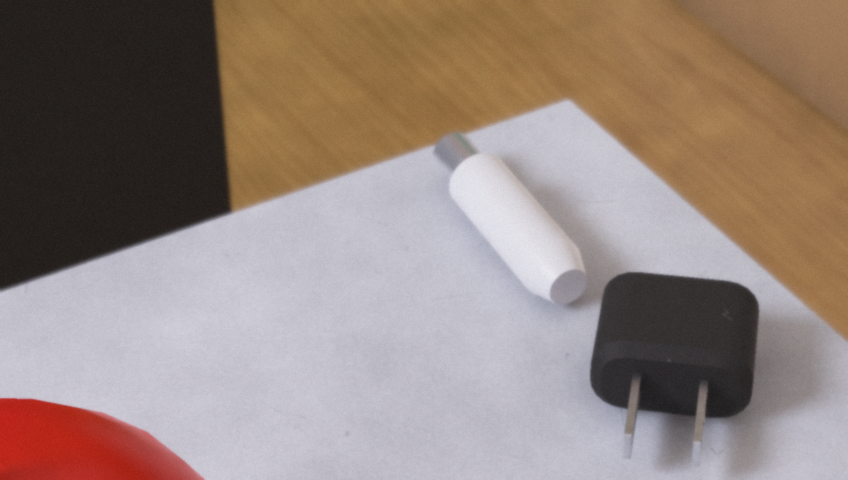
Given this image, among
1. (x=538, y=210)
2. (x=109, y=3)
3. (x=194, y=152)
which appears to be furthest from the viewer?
(x=194, y=152)

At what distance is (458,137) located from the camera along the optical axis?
0.467m

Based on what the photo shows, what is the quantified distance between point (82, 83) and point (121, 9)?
29 mm

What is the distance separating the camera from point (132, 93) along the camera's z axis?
0.730 meters

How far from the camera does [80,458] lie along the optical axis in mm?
298

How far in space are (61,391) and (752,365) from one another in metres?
0.135

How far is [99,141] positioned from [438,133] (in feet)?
3.328

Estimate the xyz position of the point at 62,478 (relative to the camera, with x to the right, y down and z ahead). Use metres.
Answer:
(-0.050, 0.033, 0.294)

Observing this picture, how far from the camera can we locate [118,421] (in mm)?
318

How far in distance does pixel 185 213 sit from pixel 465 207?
13.01 inches

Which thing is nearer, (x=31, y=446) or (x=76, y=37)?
(x=31, y=446)

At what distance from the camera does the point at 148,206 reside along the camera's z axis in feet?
2.494

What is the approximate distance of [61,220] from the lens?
74.4 cm

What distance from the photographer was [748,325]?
408mm

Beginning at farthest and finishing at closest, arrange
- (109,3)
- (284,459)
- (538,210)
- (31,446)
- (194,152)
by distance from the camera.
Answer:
(194,152) → (109,3) → (538,210) → (284,459) → (31,446)

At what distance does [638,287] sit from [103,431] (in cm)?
14.0

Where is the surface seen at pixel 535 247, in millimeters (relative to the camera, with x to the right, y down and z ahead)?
(23, 2, 433)

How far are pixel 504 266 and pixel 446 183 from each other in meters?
0.033

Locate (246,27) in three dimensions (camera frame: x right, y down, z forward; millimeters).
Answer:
(-157, -188, 1875)

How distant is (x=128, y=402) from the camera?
416 millimetres

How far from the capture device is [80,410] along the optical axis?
0.313 metres

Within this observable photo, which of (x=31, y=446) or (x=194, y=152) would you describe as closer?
(x=31, y=446)

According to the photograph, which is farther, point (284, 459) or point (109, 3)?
point (109, 3)
